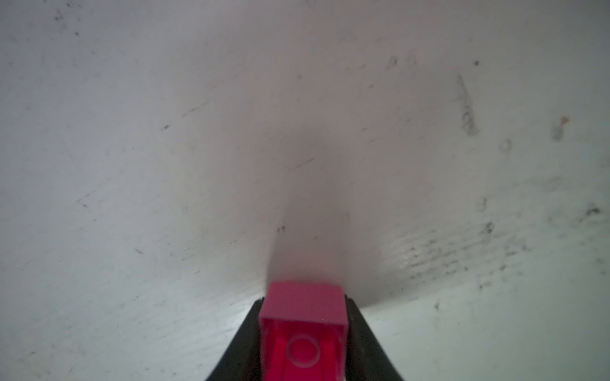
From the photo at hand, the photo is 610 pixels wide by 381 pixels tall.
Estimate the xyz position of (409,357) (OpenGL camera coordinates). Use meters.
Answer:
(0.051, -0.076, -0.102)

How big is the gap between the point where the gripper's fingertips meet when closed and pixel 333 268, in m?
0.022

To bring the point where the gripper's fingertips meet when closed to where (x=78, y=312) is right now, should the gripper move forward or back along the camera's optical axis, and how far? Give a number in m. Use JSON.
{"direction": "forward", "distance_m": 0.018}

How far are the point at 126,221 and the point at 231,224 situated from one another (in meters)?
0.050

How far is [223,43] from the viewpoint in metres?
0.080

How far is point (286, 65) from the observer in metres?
0.080

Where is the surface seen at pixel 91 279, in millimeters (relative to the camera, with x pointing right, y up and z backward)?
(-106, -43, -108)

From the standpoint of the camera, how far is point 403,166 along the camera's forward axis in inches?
3.30

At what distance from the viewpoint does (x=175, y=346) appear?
11.3 cm

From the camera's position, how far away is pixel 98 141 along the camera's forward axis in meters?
0.092

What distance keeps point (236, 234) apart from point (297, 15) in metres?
0.084

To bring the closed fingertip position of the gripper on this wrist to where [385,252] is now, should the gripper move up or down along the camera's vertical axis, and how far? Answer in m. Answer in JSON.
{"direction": "up", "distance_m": 0.025}

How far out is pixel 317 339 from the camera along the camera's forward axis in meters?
0.080

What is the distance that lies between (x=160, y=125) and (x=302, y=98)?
0.059 metres

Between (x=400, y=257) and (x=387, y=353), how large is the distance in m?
0.048

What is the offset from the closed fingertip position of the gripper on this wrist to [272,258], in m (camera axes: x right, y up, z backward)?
(-0.015, 0.021, -0.003)

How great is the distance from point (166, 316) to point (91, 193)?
0.066 metres

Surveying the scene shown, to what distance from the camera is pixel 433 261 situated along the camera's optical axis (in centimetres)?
9.1

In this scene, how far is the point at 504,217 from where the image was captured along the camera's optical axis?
0.084 meters

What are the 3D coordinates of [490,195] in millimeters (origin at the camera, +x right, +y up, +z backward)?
(73, -3, -83)

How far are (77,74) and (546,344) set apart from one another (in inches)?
8.90

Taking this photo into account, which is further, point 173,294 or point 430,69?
point 173,294

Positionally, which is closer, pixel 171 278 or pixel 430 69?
pixel 430 69

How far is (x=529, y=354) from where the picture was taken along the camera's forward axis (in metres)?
0.095

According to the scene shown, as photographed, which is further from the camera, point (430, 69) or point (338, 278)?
point (338, 278)
